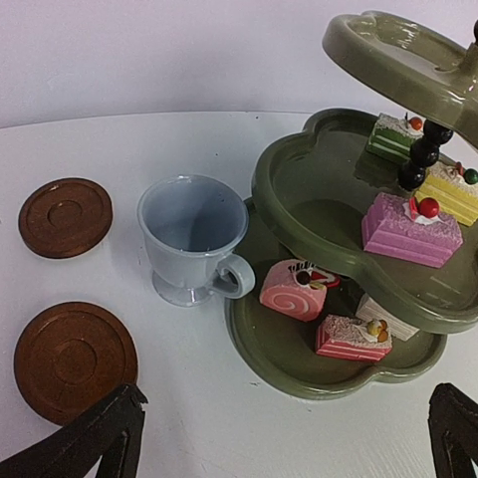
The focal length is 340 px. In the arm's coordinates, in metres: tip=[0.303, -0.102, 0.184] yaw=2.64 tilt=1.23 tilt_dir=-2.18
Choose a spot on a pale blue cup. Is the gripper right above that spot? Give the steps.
Pale blue cup: at (192, 216)
Spot straight below the gripper: (218, 457)
Offset right in the picture ≈ -0.054 m
Offset up in the picture ≈ 0.192 m
Picture right, in the arm's axes = (cos(yaw), sin(yaw)) = (cos(2.64), sin(2.64)) = (-0.877, 0.481)
Picture up, in the arm's axes = (-sin(yaw), cos(yaw)) = (-0.481, -0.877)
Move = offset right × picture right + offset up × picture up = -0.054 × (-0.877, 0.481) + 0.192 × (-0.481, -0.877) = (-0.045, -0.194) m
Target = tip + move = (0.303, -0.102) + (-0.045, -0.194) = (0.258, -0.296) m
Distance to move = √((-0.045)² + (-0.194)²) = 0.199 m
Lined up (within 0.02 m)? 0.199 ≥ 0.02, so no
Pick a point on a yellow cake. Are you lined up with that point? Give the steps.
Yellow cake: at (462, 199)
Spot straight below the gripper: (218, 457)
Offset right in the picture ≈ 0.162 m
Offset up in the picture ≈ 0.178 m
Picture right, in the arm's axes = (cos(yaw), sin(yaw)) = (cos(2.64), sin(2.64)) = (-0.877, 0.481)
Picture up, in the arm's axes = (-sin(yaw), cos(yaw)) = (-0.481, -0.877)
Move = offset right × picture right + offset up × picture up = 0.162 × (-0.877, 0.481) + 0.178 × (-0.481, -0.877) = (-0.228, -0.078) m
Target = tip + move = (0.303, -0.102) + (-0.228, -0.078) = (0.075, -0.180) m
Distance to move = √((-0.228)² + (-0.078)²) = 0.241 m
Lined up (within 0.02 m)? 0.241 ≥ 0.02, so no
